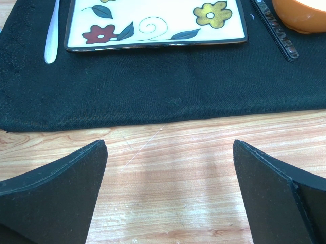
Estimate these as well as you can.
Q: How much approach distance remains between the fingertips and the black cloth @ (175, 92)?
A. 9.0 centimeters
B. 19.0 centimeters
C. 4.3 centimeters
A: A. 9.0 centimeters
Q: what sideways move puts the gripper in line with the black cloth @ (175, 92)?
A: 0.6 centimeters to the right
